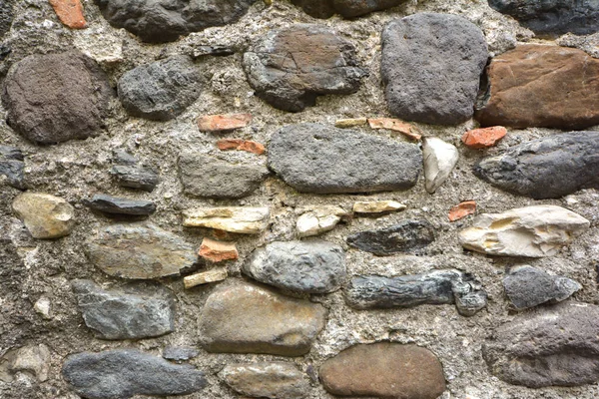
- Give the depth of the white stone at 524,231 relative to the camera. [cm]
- Around 143.8 cm.
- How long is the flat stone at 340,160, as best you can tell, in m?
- 0.288 m end to end.
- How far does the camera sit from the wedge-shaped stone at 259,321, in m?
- The depth is 1.403 m.
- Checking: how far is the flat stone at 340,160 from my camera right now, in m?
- The camera is 1.436 m from the flat stone at 340,160.
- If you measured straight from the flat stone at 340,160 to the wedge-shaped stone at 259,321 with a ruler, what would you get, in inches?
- It comes to 13.3 in.
